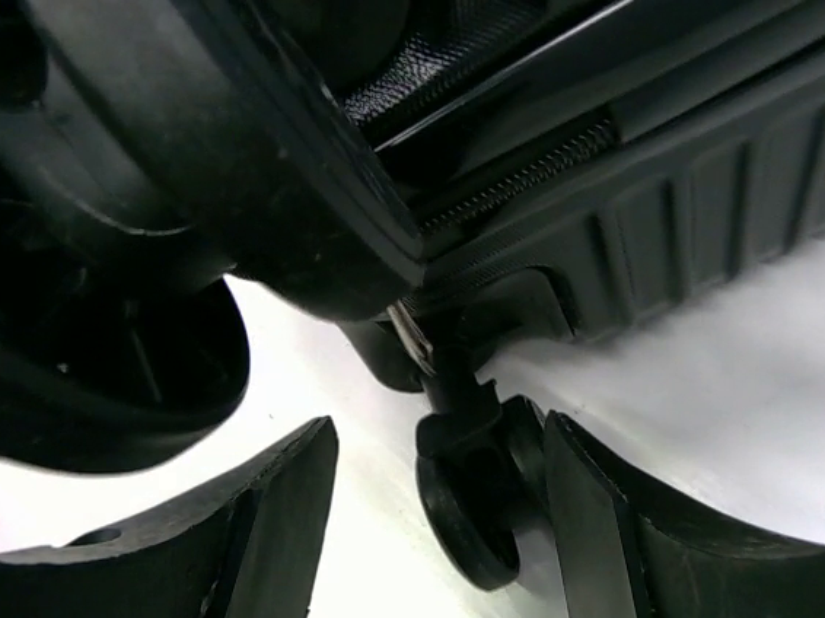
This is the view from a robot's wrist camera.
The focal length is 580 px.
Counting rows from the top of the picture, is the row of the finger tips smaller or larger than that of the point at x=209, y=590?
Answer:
smaller
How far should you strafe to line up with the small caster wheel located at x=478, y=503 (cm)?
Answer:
1.1 cm right
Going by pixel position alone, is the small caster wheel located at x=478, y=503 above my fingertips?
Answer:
no
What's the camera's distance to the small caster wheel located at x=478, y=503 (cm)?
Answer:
18.2 cm
